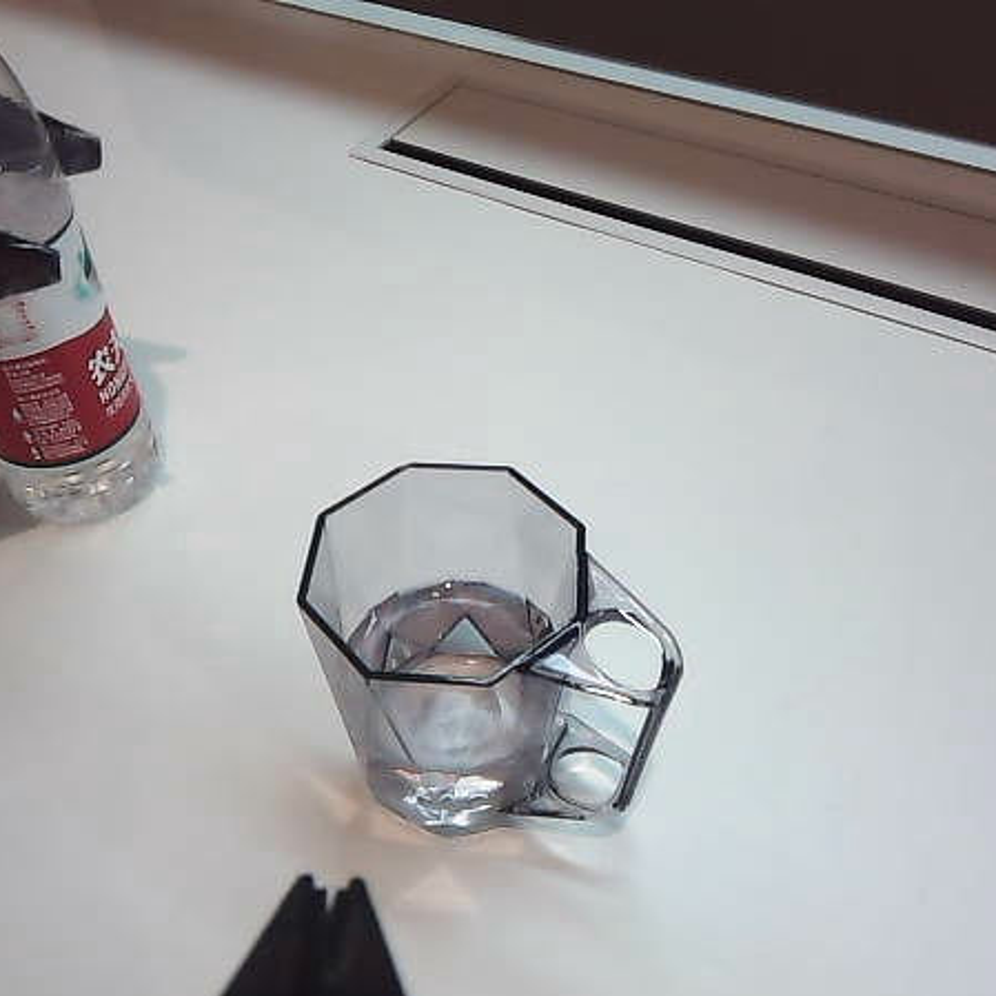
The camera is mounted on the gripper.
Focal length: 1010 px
the mug at pixel (453, 597) ahead of fingertips along the tool axis: 20.8 centimeters
L/R offset from the jaws to the mug at pixel (453, 597): 1.2 centimeters right
